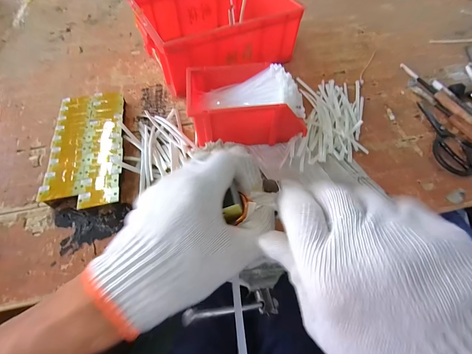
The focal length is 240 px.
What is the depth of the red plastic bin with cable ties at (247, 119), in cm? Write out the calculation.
Opposite edges: (190, 117), (302, 118)
True size ~ 24.9 cm
Apparent size = sqrt((302 - 190)**2 + (118 - 117)**2) = 112 px
Distance = focal length * true size / apparent size = 240 * 24.9 / 112 = 53.4 cm
